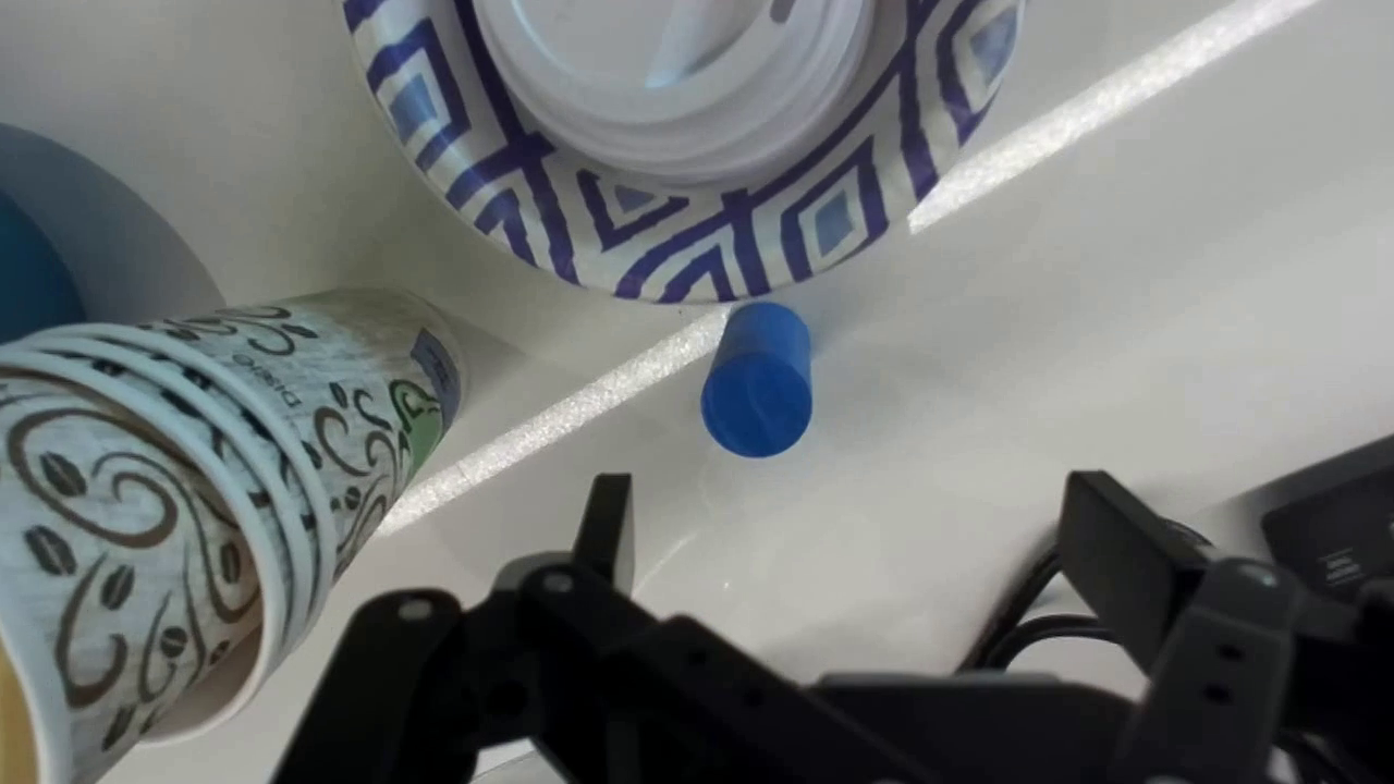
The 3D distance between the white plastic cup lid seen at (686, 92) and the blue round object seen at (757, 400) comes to 8 cm.
